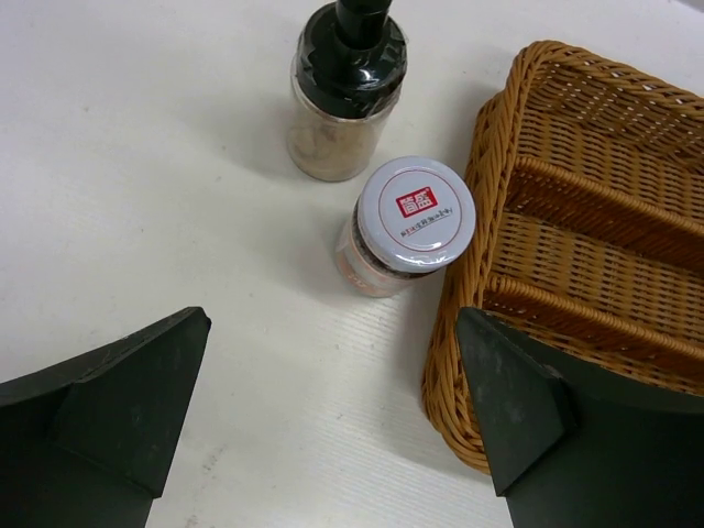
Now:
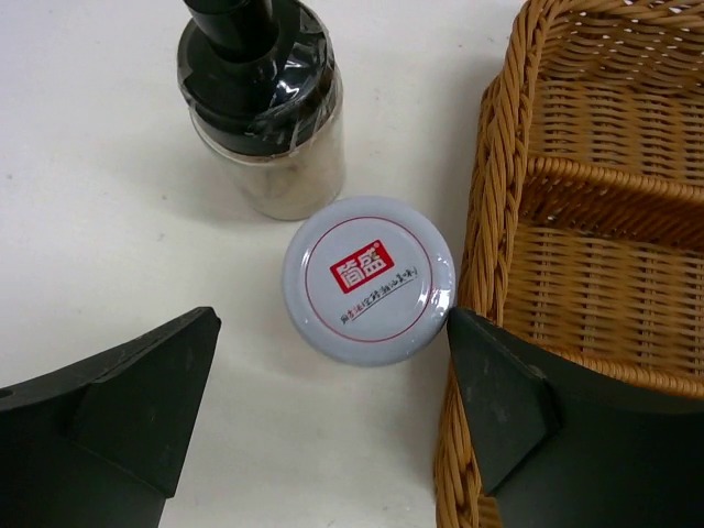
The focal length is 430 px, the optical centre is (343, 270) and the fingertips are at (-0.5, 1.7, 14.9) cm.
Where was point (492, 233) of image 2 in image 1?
[489, 202]
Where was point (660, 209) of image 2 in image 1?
[594, 207]
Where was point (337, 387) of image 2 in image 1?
[351, 316]
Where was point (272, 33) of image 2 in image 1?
[379, 35]
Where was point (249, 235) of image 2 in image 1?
[290, 188]
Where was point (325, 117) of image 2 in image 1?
[393, 99]
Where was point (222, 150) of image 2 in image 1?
[315, 108]
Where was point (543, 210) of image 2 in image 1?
[515, 200]
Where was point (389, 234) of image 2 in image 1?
[435, 184]
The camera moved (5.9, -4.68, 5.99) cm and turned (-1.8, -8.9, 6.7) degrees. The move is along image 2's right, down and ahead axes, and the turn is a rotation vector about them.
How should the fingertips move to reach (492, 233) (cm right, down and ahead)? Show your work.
Match in image 1: (489, 202)
Lens distortion: small
Without the rotation = (489, 202) rotated by (1.8, 8.9, -6.7) degrees = (559, 161)
Disparity in y = 161 - 233 = -72 px
Pixels from centre = 161 - 270 = -109 px
Depth = (focal length * move down - pixels from centre * move ahead) / disparity = (430 * (-4.68) - (-109) * 5.99) / (-72) = (-2012.4 - (-652.91)) / (-72) = -1359.49 / (-72) = 18.9 cm
Right of the camera = (x - centre x) * depth / focal length = (492 - 343) * 18.9 / 430 = 6.5 cm
Down from the camera = (y - centre y) * depth / focal length = (233 - 270) * 18.9 / 430 = -1.6 cm
From the fingertips = (right, down, depth) - fingertips = (6.5, -1.6, 18.9) - (-0.5, 1.7, 14.9) = (7.0, -3.3, 4.0) cm
Is that point where the fingertips would close? no
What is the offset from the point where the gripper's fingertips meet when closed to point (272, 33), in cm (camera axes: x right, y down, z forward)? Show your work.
Match in image 1: (379, 35)
Lens distortion: small
Without the rotation = (379, 35) rotated by (1.8, 8.9, -6.7) degrees = (419, 5)
Disparity in x = 419 - 272 = 147 px
Pixels from centre = 419 - 343 = 76 px
Depth = (focal length * move right - pixels from centre * move ahead) / disparity = (430 * 5.9 - 76 * 5.99) / 147 = (2537 - 455.24) / 147 = 2081.76 / 147 = 14.2 cm
Right of the camera = (x - centre x) * depth / focal length = (272 - 343) * 14.2 / 430 = -2.3 cm
Down from the camera = (y - centre y) * depth / focal length = (33 - 270) * 14.2 / 430 = -7.8 cm
From the fingertips = (right, down, depth) - fingertips = (-2.3, -7.8, 14.2) - (-0.5, 1.7, 14.9) = (-1.8, -9.5, -0.7) cm
Is that point where the fingertips would close? no
